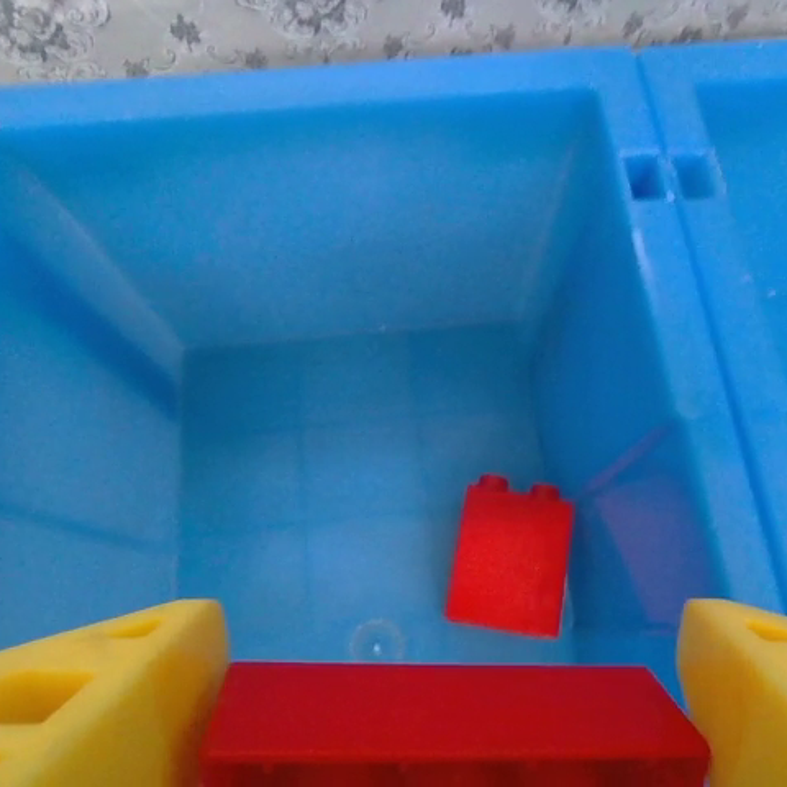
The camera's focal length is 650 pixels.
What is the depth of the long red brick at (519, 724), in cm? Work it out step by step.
Real size ≈ 5.9 cm
Edge pixels: (209, 724), (692, 724)
Size in pixels = 692 − 209 = 483 px
Depth = focal length × real size ÷ size in pixels = 650 × 5.9 ÷ 483 = 7.9 cm
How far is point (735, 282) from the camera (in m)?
0.125
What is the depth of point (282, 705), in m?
0.077
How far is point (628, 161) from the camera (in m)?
0.135
